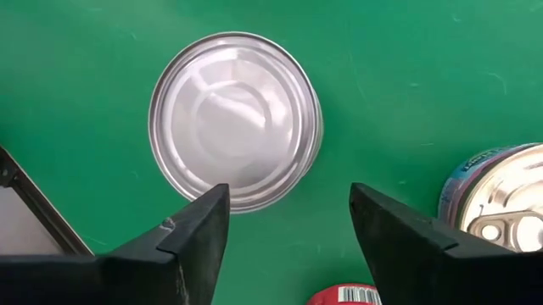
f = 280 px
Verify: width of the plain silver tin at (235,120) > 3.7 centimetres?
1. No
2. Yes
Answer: 2. Yes
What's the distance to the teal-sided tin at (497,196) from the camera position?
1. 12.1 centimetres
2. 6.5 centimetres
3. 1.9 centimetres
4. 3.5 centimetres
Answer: 1. 12.1 centimetres
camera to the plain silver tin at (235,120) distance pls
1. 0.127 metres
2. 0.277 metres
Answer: 1. 0.127 metres
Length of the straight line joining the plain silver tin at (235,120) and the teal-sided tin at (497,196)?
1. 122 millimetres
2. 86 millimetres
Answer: 1. 122 millimetres
